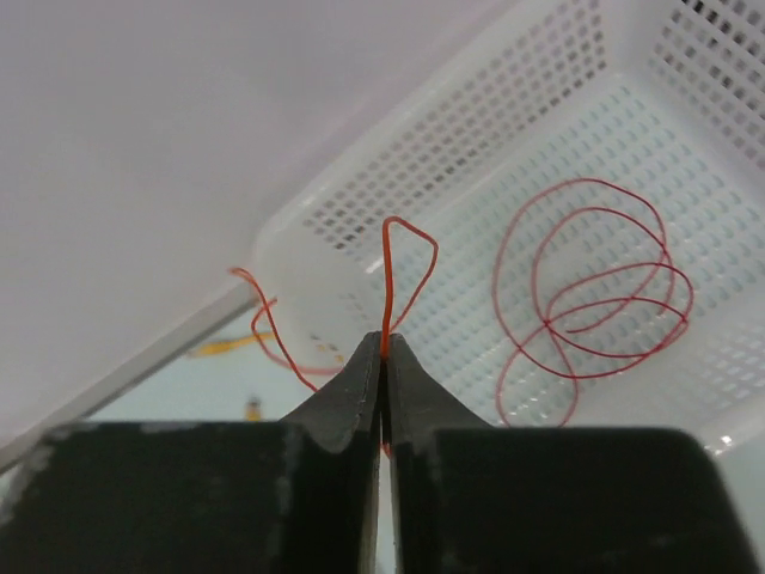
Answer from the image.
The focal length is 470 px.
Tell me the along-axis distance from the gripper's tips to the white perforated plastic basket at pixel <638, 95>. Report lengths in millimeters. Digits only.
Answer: 256
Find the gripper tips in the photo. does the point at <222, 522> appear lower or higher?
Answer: lower
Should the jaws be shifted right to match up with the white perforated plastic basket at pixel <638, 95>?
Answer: yes
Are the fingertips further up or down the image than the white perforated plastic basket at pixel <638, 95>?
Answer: down
